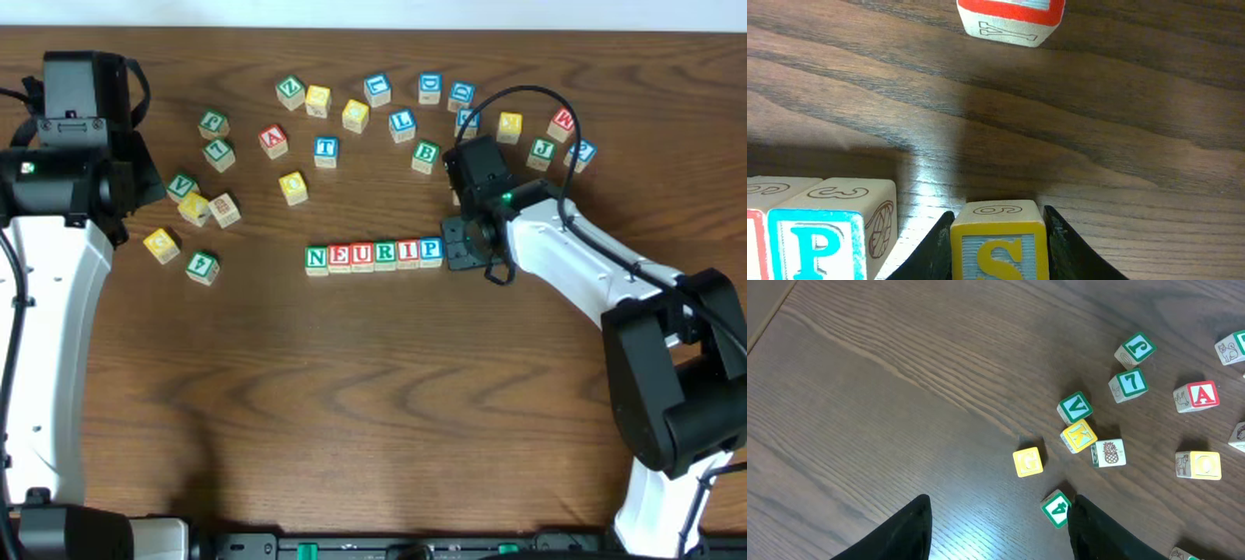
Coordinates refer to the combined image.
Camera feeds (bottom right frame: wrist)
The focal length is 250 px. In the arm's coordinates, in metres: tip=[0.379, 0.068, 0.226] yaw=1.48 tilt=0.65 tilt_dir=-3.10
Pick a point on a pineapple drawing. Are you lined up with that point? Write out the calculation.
Pineapple drawing: pixel (1108, 453)
Spot straight below the gripper: (1015, 481)
Offset right in the picture ≈ 0.106 m
Offset up in the picture ≈ 0.034 m
Picture right, in the arm's axes = (cos(yaw), sin(yaw)) = (cos(1.48), sin(1.48)) = (0.091, 0.996)
Picture up, in the arm's axes = (-sin(yaw), cos(yaw)) = (-0.996, 0.091)
Move = offset right * picture right + offset up * picture up = 0.106 * (0.091, 0.996) + 0.034 * (-0.996, 0.091) = (-0.024, 0.109) m
Target = tip + move = (0.379, 0.068) + (-0.024, 0.109) = (0.355, 0.177) m
Distance to move = sqrt((-0.024)^2 + 0.109^2) = 0.112 m
Lined up (within 0.02 m)? 0.112 >= 0.02, so no
